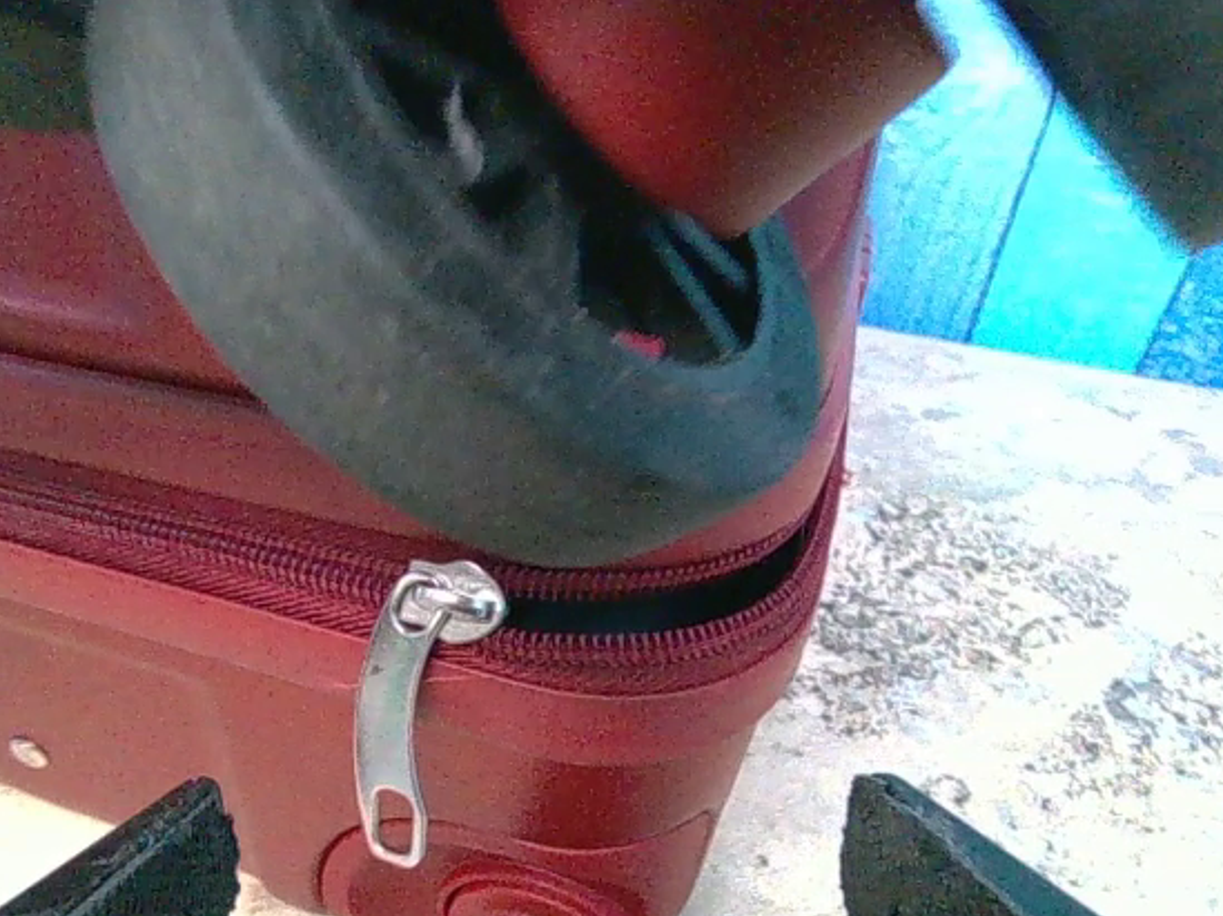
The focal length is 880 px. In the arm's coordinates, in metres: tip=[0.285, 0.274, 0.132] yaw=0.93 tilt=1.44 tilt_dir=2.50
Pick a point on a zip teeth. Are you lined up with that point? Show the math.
Zip teeth: pixel (148, 542)
Going straight down, the gripper lands: below the picture
Gap right in the picture ≈ -0.060 m
Gap up in the picture ≈ 0.047 m
Picture right, in the arm's axes = (cos(yaw), sin(yaw)) = (cos(0.93), sin(0.93)) = (0.598, 0.802)
Picture up, in the arm's axes = (-sin(yaw), cos(yaw)) = (-0.802, 0.598)
Move = gap right · picture right + gap up · picture up = -0.060 · (0.598, 0.802) + 0.047 · (-0.802, 0.598) = (-0.074, -0.020) m
Target = tip + move = (0.285, 0.274) + (-0.074, -0.020) = (0.211, 0.254) m
Length of the move = √((-0.074)² + (-0.020)²) = 0.077 m
Lined up (within 0.02 m)? 0.077 ≥ 0.02, so no
